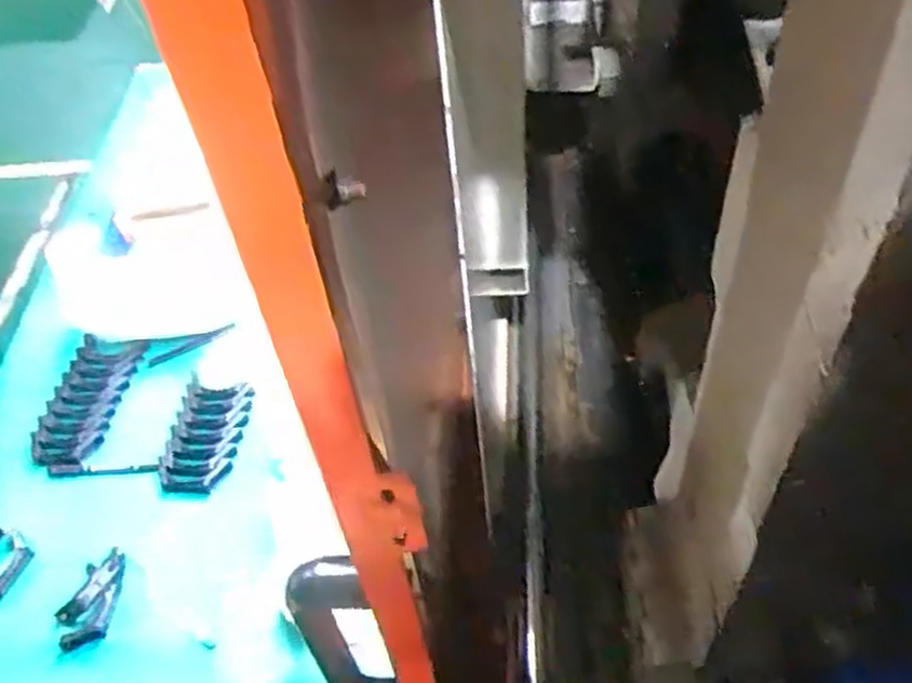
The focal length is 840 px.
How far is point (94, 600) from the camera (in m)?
0.907
